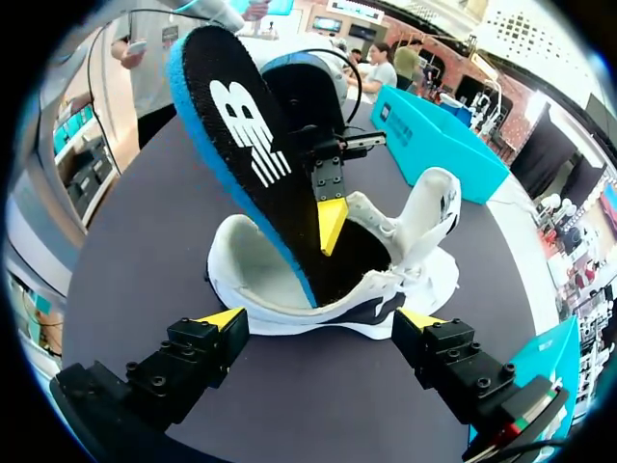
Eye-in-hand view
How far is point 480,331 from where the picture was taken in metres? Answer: 0.232
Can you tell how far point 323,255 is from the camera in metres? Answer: 0.143
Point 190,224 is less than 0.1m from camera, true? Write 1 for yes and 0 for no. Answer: 0
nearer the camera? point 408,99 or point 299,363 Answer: point 299,363
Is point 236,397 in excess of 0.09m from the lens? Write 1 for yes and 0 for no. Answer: 1
